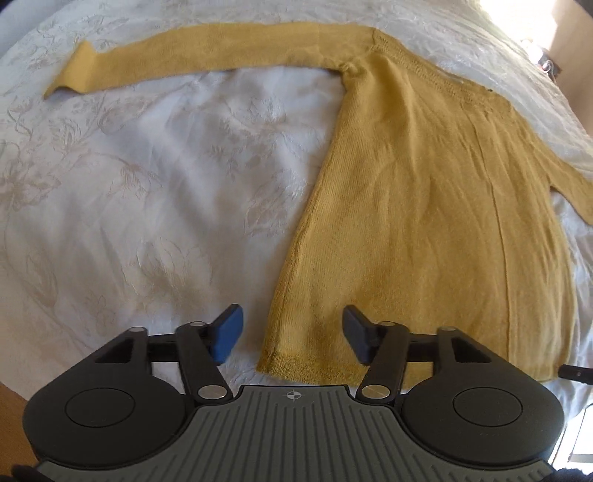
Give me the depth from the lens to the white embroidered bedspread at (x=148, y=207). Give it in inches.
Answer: It's about 7.1 inches away.
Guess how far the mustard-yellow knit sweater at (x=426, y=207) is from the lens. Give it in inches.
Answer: 8.9 inches or so.
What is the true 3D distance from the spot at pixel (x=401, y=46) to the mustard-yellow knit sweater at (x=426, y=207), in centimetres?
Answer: That's roughly 32.9 centimetres.
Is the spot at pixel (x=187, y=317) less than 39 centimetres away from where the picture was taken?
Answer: Yes
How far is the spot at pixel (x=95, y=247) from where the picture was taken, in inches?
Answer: Roughly 6.1 inches.
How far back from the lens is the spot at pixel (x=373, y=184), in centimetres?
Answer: Maybe 22.0 centimetres.
